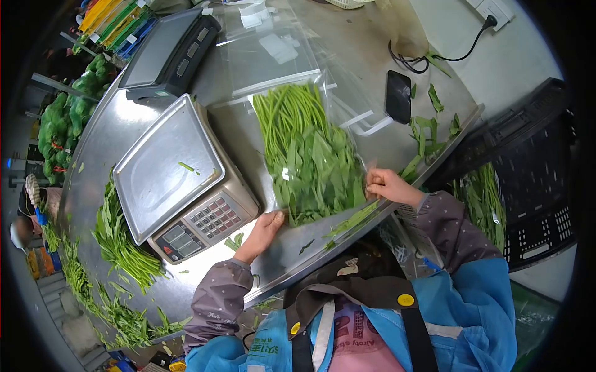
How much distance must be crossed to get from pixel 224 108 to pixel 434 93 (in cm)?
65.9

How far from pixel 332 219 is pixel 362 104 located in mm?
314

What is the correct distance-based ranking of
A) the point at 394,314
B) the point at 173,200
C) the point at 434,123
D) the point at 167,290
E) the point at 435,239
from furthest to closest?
the point at 167,290
the point at 434,123
the point at 173,200
the point at 435,239
the point at 394,314

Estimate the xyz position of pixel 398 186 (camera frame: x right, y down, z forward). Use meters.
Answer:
(0.217, -0.008, 0.346)

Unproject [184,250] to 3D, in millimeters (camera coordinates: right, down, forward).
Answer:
(-288, 162, 433)

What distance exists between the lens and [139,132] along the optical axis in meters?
0.50

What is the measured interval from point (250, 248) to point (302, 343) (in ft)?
0.68

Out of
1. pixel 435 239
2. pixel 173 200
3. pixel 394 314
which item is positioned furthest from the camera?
pixel 173 200

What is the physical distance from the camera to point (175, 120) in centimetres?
36.9

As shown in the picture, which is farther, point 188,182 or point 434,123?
point 434,123

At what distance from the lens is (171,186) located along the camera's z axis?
367mm

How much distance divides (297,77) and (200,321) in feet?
1.95

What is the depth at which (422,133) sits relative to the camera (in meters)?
0.43

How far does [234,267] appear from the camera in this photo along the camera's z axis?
1.038ft

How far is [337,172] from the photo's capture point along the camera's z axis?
40.3cm

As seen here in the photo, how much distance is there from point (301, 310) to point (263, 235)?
17.1 centimetres

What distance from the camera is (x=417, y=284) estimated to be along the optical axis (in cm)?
21.2

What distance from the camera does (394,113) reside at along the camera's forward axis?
34.30 inches

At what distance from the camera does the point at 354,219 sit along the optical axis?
17.73 inches

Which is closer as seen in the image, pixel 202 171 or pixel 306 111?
pixel 202 171

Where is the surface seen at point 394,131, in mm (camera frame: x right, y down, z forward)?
(1153, -661, 1854)

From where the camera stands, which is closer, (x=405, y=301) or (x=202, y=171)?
(x=405, y=301)

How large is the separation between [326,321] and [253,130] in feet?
1.43
